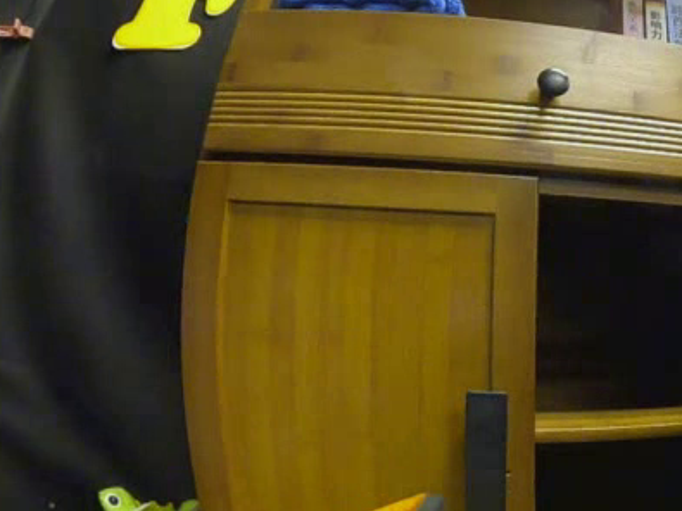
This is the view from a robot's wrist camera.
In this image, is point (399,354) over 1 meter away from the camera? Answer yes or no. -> No.
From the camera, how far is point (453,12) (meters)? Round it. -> About 0.48 meters from the camera.
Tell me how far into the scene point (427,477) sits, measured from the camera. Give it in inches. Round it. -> Estimated at 16 inches.
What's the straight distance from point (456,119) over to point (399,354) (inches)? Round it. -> Around 8 inches, point to point.
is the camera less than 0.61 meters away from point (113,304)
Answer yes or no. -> No.
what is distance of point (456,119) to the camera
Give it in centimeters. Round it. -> 42 centimeters or so.
